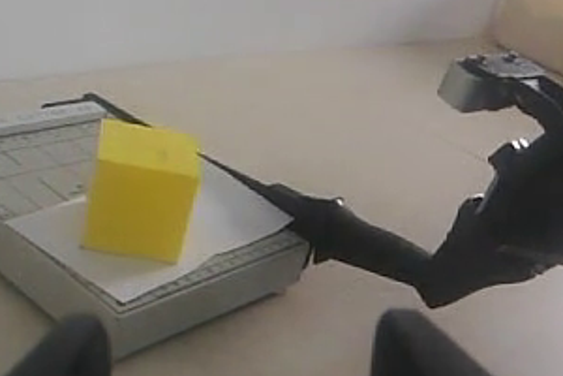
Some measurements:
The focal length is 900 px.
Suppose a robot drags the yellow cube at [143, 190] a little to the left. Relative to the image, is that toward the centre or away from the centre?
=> away from the centre
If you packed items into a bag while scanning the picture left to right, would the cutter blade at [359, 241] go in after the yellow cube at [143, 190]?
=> yes
